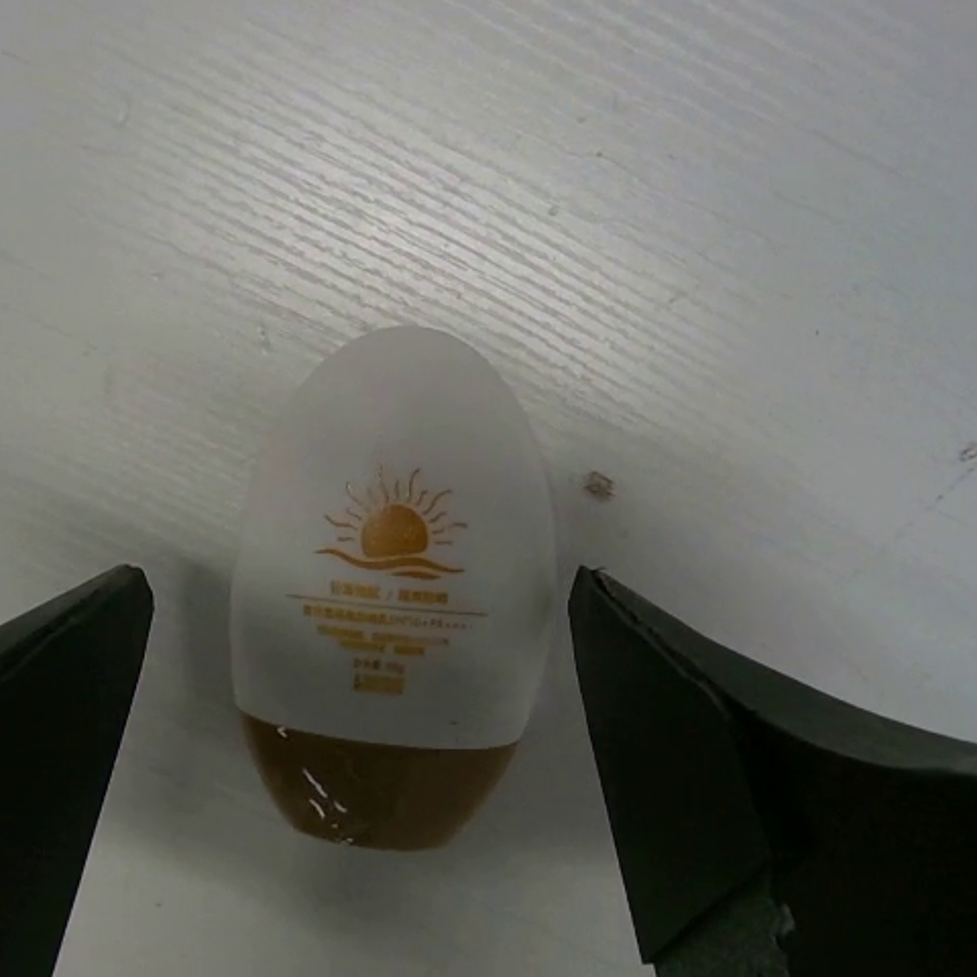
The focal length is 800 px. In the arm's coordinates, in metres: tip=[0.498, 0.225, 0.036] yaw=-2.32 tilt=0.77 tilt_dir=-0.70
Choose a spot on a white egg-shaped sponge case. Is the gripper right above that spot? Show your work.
White egg-shaped sponge case: pixel (391, 548)
Where the gripper would land: (357, 589)
Gap right in the image ≈ 0.007 m
Gap up in the image ≈ 0.009 m
Image right, in the arm's axes = (cos(yaw), sin(yaw)) = (cos(-2.32), sin(-2.32)) = (-0.681, -0.732)
Image up, in the arm's axes = (-sin(yaw), cos(yaw)) = (0.732, -0.681)
Move = gap right * image right + gap up * image up = 0.007 * (-0.681, -0.732) + 0.009 * (0.732, -0.681) = (0.002, -0.011) m
Target = tip + move = (0.498, 0.225) + (0.002, -0.011) = (0.500, 0.214) m
Distance to move = sqrt(0.002^2 + (-0.011)^2) = 0.011 m
Lined up (within 0.02 m)? 0.011 < 0.02, so yes
